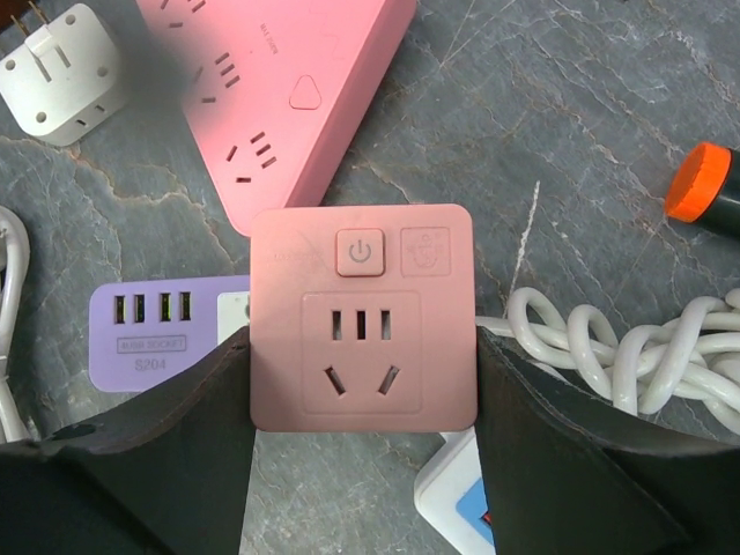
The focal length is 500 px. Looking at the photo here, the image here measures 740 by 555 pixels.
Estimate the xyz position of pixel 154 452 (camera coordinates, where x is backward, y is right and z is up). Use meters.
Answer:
(-0.072, -0.031, -0.025)

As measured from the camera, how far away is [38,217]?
26.6 centimetres

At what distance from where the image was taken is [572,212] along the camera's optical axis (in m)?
0.228

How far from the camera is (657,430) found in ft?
0.243

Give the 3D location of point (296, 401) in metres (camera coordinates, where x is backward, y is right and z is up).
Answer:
(-0.127, -0.019, -0.032)

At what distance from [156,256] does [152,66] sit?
0.103m

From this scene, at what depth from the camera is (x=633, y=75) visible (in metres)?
0.231

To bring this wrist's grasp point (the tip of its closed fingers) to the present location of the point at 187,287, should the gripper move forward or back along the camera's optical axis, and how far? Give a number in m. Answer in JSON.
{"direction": "forward", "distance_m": 0.069}

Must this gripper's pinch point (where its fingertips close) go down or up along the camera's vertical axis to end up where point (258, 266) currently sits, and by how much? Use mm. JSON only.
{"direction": "up", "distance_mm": 21}

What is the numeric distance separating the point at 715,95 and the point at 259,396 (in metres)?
0.238

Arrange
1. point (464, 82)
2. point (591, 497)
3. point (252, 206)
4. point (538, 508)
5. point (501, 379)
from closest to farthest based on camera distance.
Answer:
point (591, 497), point (538, 508), point (501, 379), point (252, 206), point (464, 82)

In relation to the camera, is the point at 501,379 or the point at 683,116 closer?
the point at 501,379

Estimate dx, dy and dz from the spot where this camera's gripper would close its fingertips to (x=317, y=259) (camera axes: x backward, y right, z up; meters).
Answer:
(0.019, -0.013, 0.022)

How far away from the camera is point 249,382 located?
126 millimetres

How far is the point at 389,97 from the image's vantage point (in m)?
0.246

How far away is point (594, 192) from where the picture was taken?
0.228 m

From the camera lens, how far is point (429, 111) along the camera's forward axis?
9.54 inches

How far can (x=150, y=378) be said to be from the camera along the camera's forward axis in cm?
21.6

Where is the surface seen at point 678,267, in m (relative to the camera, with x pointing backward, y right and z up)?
(-0.220, 0.137, 0.004)

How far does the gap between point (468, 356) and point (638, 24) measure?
202 mm

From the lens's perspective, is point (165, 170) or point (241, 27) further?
point (165, 170)

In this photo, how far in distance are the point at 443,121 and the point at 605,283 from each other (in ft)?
0.349

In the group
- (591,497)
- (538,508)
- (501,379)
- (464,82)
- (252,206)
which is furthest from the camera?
(464,82)

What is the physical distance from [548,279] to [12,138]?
29.2 cm

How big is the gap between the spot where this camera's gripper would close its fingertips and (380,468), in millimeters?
106

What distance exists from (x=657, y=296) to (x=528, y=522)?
165 mm

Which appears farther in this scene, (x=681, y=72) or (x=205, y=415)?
(x=681, y=72)
